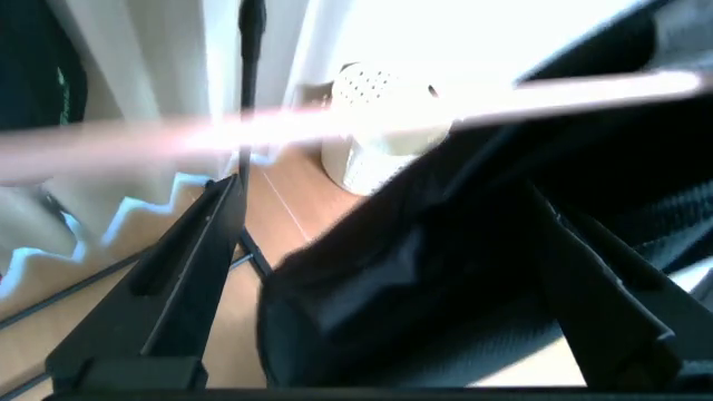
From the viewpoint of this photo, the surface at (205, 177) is 117 centimeters away.
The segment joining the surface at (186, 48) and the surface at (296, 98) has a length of 39 centimeters.
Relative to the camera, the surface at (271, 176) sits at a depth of 132 centimeters.
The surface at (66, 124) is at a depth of 51 centimeters.
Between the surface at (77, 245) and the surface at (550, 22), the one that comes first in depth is the surface at (77, 245).
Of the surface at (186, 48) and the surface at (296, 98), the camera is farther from the surface at (296, 98).
